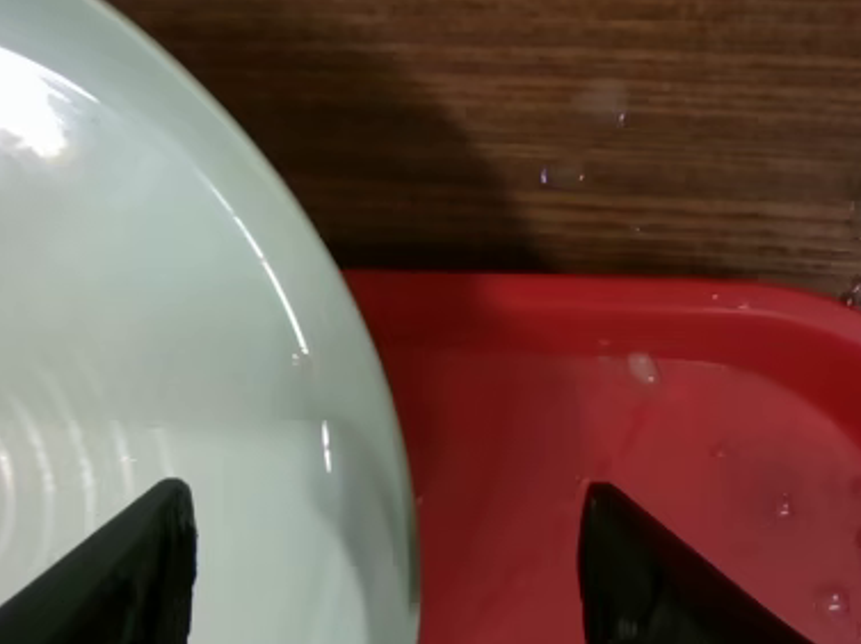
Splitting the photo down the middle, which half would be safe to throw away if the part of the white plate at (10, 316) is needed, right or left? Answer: right
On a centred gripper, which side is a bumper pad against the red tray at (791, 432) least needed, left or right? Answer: left
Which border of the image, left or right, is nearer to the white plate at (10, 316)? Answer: left
